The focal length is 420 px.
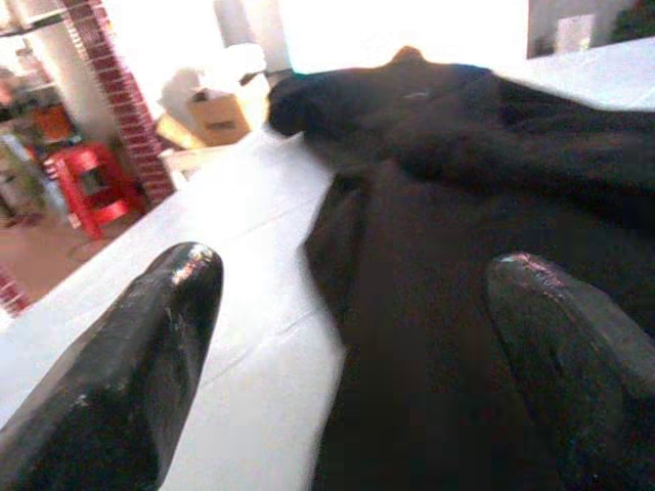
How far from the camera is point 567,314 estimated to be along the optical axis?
0.070 metres

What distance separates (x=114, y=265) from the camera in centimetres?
30.8

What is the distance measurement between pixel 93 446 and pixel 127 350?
1.3 cm

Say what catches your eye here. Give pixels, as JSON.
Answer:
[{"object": "cloth", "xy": [460, 307]}]

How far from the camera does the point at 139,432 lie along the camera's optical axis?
62mm

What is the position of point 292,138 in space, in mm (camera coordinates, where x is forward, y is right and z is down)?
(481, -44, -123)

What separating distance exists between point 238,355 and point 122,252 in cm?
19.0

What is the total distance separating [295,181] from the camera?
36.8 cm

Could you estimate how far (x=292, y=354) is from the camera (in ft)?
0.590

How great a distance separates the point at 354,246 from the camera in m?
0.197

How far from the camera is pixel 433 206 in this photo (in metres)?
0.210

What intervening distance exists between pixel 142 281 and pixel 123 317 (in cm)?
1.0

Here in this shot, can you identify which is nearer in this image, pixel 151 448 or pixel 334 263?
pixel 151 448

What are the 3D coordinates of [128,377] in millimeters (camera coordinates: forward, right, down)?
(58, -28, 19)

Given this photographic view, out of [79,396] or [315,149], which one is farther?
[315,149]

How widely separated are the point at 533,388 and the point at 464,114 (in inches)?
9.16

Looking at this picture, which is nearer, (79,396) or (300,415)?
(79,396)

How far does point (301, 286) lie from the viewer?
225 millimetres
